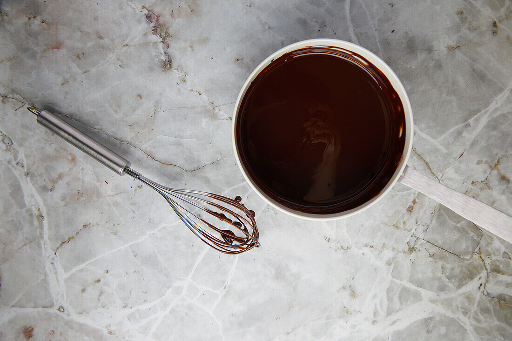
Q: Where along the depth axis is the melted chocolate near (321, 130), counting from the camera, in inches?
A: 11.8
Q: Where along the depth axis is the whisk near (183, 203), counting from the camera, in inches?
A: 14.0
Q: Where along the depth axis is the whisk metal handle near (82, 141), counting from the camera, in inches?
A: 12.7
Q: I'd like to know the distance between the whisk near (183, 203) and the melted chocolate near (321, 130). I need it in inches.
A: 6.2
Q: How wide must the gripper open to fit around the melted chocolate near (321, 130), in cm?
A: 15.0
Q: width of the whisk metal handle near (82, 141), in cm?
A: 1.5
